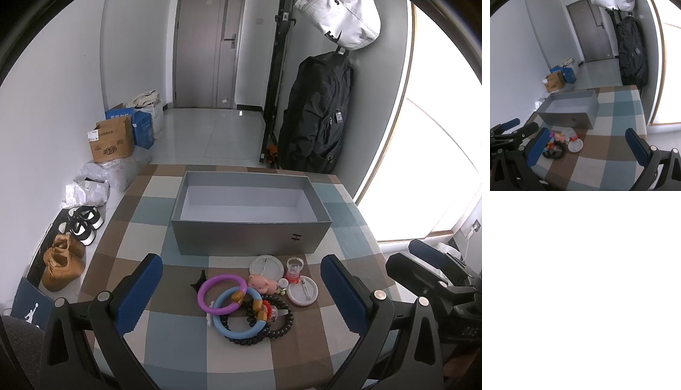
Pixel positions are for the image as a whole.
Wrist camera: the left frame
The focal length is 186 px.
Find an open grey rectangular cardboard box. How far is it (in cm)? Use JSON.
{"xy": [251, 236], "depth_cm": 20.4}
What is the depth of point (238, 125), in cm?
179.9
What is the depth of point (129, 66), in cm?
102.6
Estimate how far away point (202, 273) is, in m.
0.20
